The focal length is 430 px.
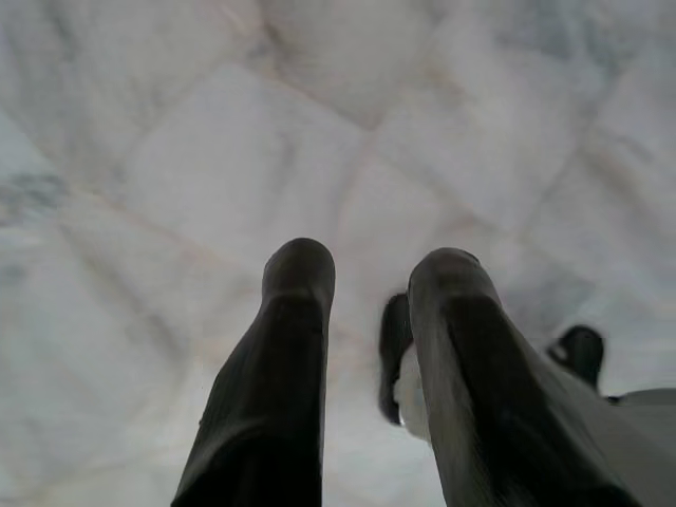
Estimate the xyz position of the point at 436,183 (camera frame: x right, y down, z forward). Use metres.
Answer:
(0.149, -0.103, 0.665)

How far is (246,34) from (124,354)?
53.6cm

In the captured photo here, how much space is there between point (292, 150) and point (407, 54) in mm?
230

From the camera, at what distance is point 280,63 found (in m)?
0.66

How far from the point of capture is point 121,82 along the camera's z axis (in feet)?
2.19

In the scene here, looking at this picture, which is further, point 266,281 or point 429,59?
point 429,59

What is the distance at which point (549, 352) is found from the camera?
65.4 centimetres

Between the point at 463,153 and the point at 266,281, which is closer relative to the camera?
the point at 266,281

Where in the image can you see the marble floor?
(158, 158)

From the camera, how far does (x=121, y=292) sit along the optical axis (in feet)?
2.19

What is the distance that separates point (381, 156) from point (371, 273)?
0.601 feet

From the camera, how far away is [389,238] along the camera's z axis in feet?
2.21

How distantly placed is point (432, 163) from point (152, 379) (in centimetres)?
55.6

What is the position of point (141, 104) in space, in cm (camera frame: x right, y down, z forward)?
(-31.3, -22.8, 66.6)

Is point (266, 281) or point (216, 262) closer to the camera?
point (266, 281)

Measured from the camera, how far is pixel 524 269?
0.67 metres

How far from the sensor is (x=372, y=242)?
677 millimetres

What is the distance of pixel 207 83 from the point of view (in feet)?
2.17
